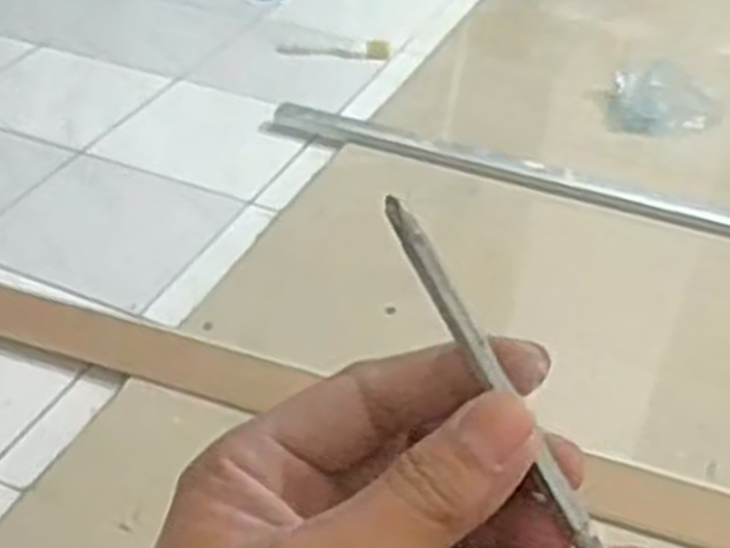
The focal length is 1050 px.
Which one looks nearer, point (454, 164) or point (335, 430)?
point (335, 430)

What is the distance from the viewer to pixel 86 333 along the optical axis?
1254 mm

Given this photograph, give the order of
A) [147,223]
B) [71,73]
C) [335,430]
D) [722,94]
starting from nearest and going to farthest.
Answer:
1. [335,430]
2. [147,223]
3. [71,73]
4. [722,94]

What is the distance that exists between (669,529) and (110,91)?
3.776ft

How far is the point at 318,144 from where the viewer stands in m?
1.637

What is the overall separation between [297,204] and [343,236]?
0.297 ft

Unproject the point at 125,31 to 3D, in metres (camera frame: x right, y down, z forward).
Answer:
(-0.459, -0.466, 1.970)

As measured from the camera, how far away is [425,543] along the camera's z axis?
0.239 metres

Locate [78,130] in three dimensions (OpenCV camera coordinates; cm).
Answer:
(-46.7, -23.5, 166.9)

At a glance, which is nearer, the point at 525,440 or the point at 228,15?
the point at 525,440

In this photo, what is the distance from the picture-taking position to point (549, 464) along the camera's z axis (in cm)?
25.7

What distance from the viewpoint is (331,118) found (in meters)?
1.664

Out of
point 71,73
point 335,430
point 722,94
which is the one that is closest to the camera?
point 335,430

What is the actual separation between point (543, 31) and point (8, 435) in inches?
60.70

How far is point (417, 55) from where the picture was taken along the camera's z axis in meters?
1.910

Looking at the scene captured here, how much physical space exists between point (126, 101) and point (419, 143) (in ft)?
1.696

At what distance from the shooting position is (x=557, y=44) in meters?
2.281

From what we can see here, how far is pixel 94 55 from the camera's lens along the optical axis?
189.8cm

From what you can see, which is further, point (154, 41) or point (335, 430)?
point (154, 41)

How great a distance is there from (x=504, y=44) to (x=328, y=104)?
2.196 feet

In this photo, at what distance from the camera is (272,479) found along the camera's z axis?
26.9 cm

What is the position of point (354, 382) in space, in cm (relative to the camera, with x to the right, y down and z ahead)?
(-0.3, 2.8, 27.9)

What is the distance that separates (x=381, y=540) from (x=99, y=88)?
1.677 metres
